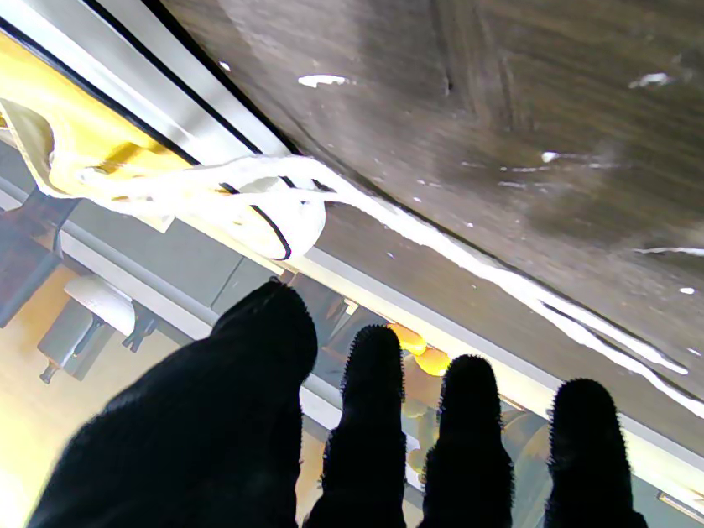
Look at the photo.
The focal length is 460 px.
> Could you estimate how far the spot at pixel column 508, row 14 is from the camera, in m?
0.074 m.
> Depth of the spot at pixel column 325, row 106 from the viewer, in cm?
14.8 cm.
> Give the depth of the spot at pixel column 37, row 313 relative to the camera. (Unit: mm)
650 mm.
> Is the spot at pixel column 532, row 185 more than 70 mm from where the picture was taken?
Yes.
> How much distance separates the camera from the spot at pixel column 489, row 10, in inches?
3.0 in.
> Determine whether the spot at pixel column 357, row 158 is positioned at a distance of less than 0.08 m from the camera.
No.
